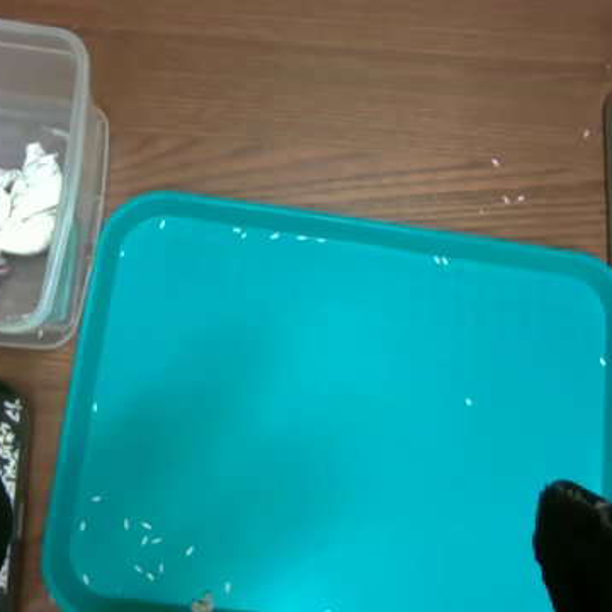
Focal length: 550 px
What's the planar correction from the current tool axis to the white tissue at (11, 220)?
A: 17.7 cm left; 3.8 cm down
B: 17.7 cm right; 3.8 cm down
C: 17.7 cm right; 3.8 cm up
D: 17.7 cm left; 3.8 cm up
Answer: A
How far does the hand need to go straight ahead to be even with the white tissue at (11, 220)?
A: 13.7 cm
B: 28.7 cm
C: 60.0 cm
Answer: B
